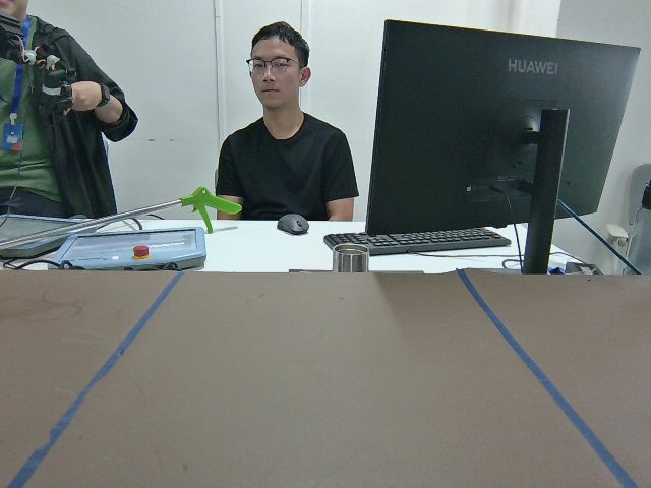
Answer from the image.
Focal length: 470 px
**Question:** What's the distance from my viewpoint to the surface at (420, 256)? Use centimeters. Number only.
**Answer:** 107.1

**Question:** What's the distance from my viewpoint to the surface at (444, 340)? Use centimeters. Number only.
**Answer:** 49.5

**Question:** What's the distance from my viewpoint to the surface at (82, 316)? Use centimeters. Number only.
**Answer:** 52.9

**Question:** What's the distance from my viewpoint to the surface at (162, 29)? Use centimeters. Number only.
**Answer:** 234.6

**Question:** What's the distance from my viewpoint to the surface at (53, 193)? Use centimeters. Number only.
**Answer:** 154.0

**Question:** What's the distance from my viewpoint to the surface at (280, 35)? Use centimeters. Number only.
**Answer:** 148.0

